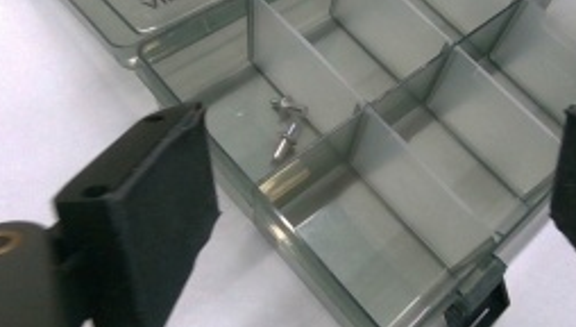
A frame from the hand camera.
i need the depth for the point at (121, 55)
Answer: 18.7 centimetres
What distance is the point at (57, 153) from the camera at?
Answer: 20.0 centimetres
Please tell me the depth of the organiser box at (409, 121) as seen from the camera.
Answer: 21.7 centimetres
